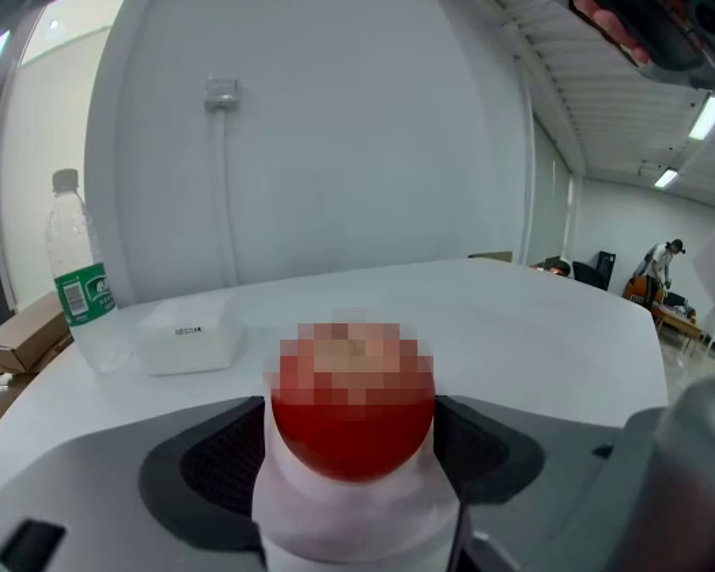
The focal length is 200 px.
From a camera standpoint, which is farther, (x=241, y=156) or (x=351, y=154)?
(x=351, y=154)

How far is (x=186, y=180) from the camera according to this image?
0.377 meters

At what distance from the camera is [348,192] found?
598 mm

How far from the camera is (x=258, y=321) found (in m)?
0.275

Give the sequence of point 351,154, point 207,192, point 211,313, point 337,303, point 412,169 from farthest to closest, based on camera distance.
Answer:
1. point 412,169
2. point 351,154
3. point 207,192
4. point 337,303
5. point 211,313

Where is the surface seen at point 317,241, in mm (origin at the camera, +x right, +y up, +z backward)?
(-117, 133, -591)

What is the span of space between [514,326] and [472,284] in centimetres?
18.8

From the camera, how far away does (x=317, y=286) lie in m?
0.426

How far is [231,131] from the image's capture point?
15.58 inches

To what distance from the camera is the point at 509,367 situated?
0.612 ft

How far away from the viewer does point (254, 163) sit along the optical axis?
450 millimetres

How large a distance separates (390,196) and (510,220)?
1088mm

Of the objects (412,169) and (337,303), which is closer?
(337,303)

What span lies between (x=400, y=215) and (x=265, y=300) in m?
0.562

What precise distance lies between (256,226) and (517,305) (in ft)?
2.023

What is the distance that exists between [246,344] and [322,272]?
417mm

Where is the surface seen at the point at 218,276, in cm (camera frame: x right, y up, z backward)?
(-36.4, 2.9, -47.4)

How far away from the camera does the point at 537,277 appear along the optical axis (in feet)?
1.657

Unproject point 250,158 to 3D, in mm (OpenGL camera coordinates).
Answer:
(-266, 328, -441)

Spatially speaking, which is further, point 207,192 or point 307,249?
point 307,249

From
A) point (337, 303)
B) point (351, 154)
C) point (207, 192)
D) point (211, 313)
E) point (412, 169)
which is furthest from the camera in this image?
point (412, 169)

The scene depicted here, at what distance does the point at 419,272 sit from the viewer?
20.93 inches

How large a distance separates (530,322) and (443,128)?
851mm
